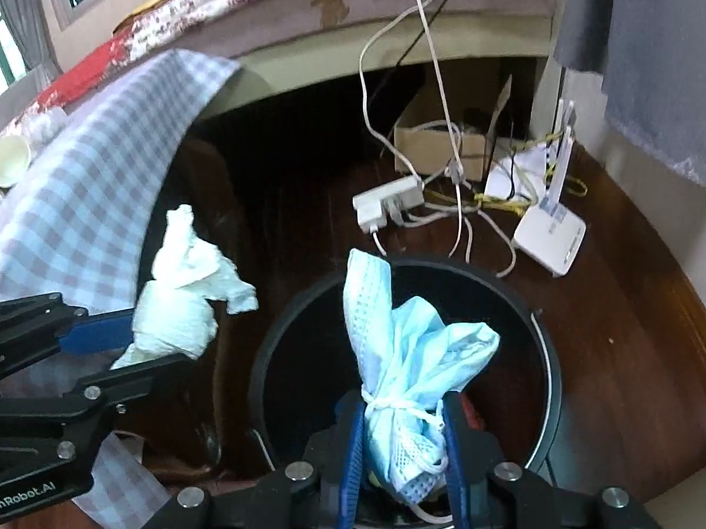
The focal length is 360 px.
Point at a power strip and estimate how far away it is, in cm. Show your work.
Location: (387, 204)
Edges: (356, 217), (422, 193)
Size in the image = sqrt((422 - 356)**2 + (217 - 193)**2) = 70 px
Real size ~ 13.2 cm
Depth = focal length * real size / size in the image = 360 * 13.2 / 70 = 67.9 cm
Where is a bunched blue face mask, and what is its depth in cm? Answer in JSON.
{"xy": [412, 339], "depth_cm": 11.1}
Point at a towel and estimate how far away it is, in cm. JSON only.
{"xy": [184, 286], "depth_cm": 12.8}
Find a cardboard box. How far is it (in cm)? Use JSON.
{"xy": [442, 134], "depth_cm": 65.8}
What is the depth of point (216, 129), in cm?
59.8
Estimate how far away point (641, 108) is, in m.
0.266
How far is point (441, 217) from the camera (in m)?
0.676
